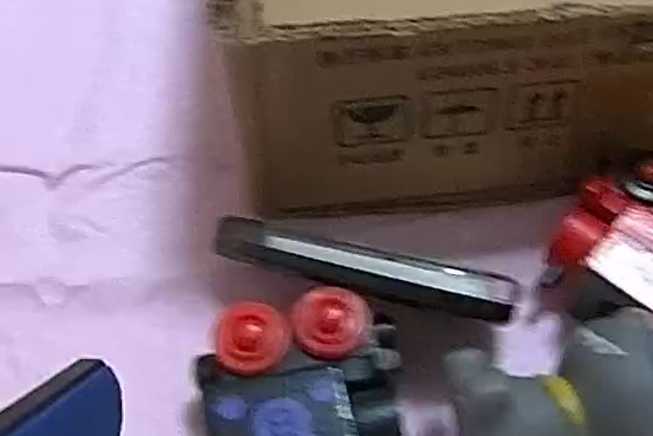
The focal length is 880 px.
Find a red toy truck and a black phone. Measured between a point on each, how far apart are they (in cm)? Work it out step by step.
Red toy truck: pixel (651, 242), depth: about 23.7 cm
Black phone: pixel (367, 266), depth: about 22.3 cm
Gap across the image: about 7.8 cm
Depth gap = 23.7 - 22.3 = 1.4 cm
Total distance = sqrt(gap across the image^2 + depth gap^2) = sqrt(7.8^2 + 1.4^2) = 7.9 cm
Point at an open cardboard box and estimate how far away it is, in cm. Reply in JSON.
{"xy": [603, 89], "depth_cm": 24.2}
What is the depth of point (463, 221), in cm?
27.3
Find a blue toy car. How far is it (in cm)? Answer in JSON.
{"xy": [296, 408], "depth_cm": 20.2}
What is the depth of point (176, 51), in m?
0.314
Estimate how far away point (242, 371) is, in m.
0.209
